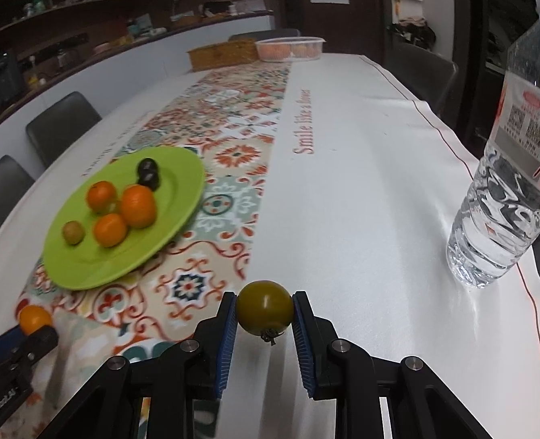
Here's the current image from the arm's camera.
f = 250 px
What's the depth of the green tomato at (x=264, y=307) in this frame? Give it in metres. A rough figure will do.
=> 0.10 m
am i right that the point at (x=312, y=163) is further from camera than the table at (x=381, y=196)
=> yep
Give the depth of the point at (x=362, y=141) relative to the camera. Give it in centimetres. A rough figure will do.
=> 30 cm
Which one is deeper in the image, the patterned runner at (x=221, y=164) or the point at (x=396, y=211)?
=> the patterned runner at (x=221, y=164)
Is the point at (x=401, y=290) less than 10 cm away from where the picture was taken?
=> nope
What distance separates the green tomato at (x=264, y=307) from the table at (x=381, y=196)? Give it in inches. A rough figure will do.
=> 7 in
